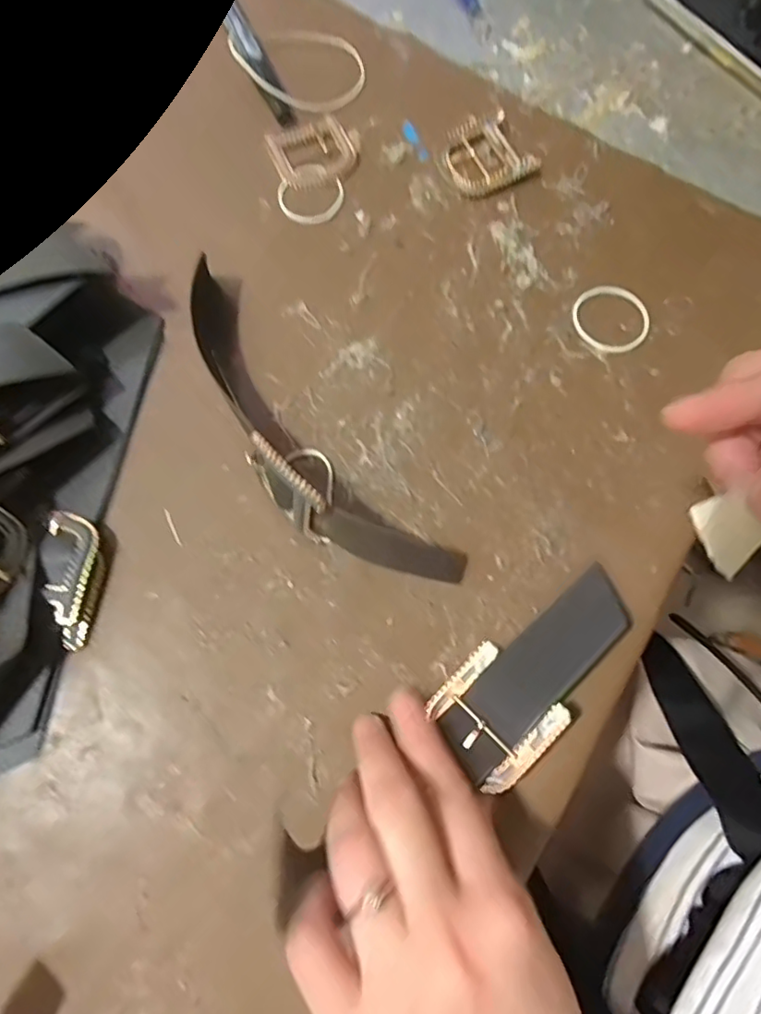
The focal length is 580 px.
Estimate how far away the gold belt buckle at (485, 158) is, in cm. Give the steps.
Edges: (461, 124), (507, 187)
Real size: about 4.7 cm
Size in the image = sqrt((507 - 461)^2 + (187 - 124)^2) = 78 px
Distance from the camera = focal length * real size / size in the image = 580 * 4.7 / 78 = 34.9 cm
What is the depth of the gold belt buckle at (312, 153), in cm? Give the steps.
Edges: (274, 167), (357, 141)
Real size: about 5.2 cm
Size in the image = sqrt((357 - 274)^2 + (167 - 141)^2) = 87 px
Distance from the camera = focal length * real size / size in the image = 580 * 5.2 / 87 = 34.7 cm
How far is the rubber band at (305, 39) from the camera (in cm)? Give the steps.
Edges: (235, 61), (363, 62)
Real size: about 8.1 cm
Size in the image = sqrt((363 - 235)^2 + (62 - 61)^2) = 128 px
Distance from the camera = focal length * real size / size in the image = 580 * 8.1 / 128 = 36.7 cm
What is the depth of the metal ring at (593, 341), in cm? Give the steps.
Edges: (571, 320), (650, 320)
Real size: about 4.3 cm
Size in the image = 650 - 571 = 79 px
Distance from the camera = focal length * real size / size in the image = 580 * 4.3 / 79 = 31.6 cm
